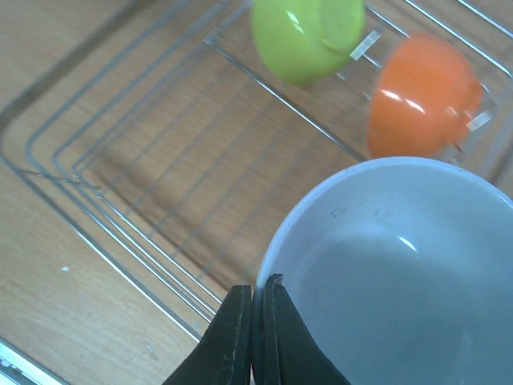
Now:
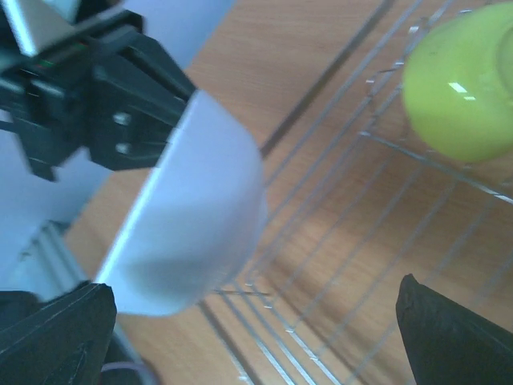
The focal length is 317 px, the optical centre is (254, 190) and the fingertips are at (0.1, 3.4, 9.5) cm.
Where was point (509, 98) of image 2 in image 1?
[323, 37]
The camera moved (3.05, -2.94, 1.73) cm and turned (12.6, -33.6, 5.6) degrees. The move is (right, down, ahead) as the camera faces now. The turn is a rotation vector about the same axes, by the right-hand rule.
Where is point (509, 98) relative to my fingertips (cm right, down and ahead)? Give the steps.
Match in image 1: (323, 37)
Lens distortion: small
Without the rotation = (323, 37) rotated by (-12.6, 33.6, -5.6) degrees = (539, 62)
Shift in y = 62 - 98 = -36 px
Pixels from centre = 62 - 190 = -128 px
Depth = (focal length * move down - pixels from centre * move ahead) / shift = (317 * (-2.94) - (-128) * 1.73) / (-36) = (-931.98 - (-221.44)) / (-36) = -710.54 / (-36) = 19.7 cm
Right of the camera ~ 16.1 cm
Down from the camera ~ -5.8 cm
From the fingertips = (right, down, depth) - fingertips = (16.1, -5.8, 19.7) - (0.1, 3.4, 9.5) = (16.0, -9.2, 10.2) cm
Between the fingers? no
